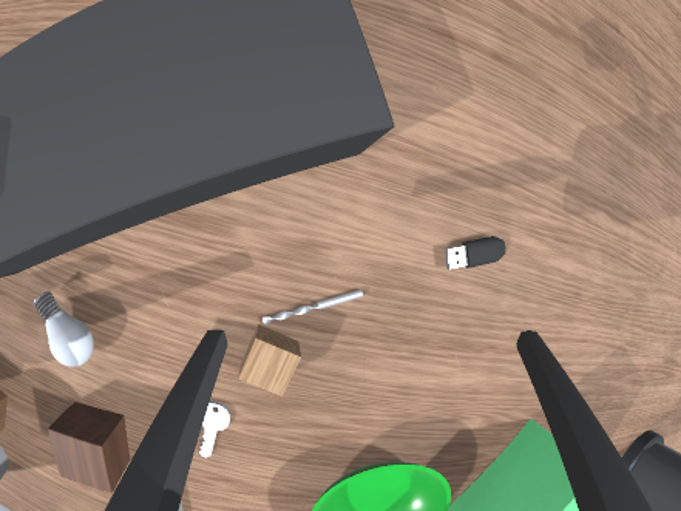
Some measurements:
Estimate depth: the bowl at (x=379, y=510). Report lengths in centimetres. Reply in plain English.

The distance between the lens and the bowl at (x=379, y=510) is 20.9 centimetres.

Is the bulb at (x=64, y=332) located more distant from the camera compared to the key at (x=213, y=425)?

No.

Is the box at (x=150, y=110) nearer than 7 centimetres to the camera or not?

No.

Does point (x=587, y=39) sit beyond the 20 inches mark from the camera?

No.

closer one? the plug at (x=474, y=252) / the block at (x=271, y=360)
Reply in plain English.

The plug at (x=474, y=252) and the block at (x=271, y=360) differ in depth, and the closer of them is the block.

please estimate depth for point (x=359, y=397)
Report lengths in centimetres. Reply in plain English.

Relative to the camera, point (x=359, y=397) sits at a depth of 20.0 centimetres.

